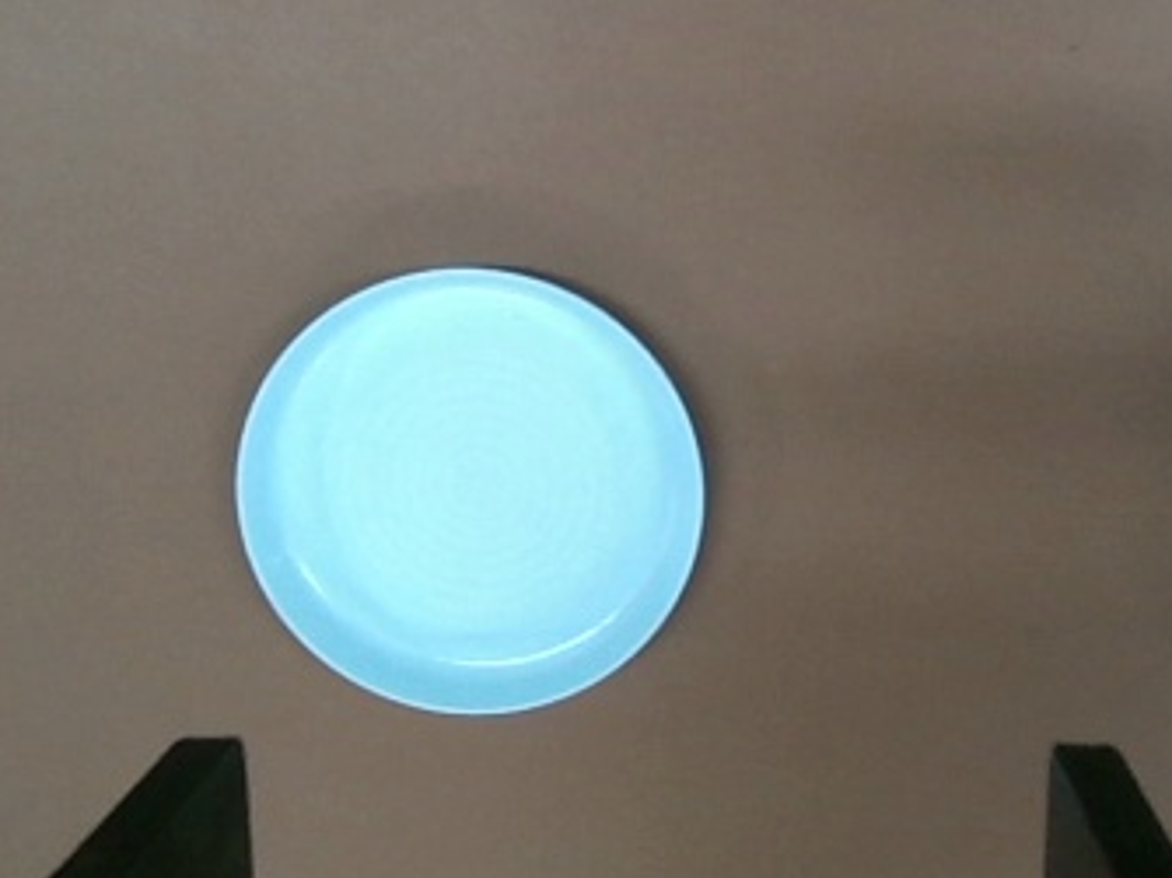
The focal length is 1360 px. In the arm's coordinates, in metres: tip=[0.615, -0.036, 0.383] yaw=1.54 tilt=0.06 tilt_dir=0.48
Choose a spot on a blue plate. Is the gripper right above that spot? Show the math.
Blue plate: pixel (467, 487)
Going straight down, the gripper lands at: (681, 332)
Gap right in the image ≈ -0.088 m
Gap up in the image ≈ -0.062 m
Image right, in the arm's axes = (cos(yaw), sin(yaw)) = (cos(1.54), sin(1.54)) = (0.031, 1.000)
Image up, in the arm's axes = (-sin(yaw), cos(yaw)) = (-1.000, 0.031)
Move = gap right * image right + gap up * image up = -0.088 * (0.031, 1.000) + (-0.062) * (-1.000, 0.031) = (0.059, -0.090) m
Goal = tip + move = (0.615, -0.036) + (0.059, -0.090) = (0.674, -0.126) m
Distance to move = sqrt(0.059^2 + (-0.090)^2) = 0.108 m
Lined up (within 0.02 m)? 0.108 >= 0.02, so no
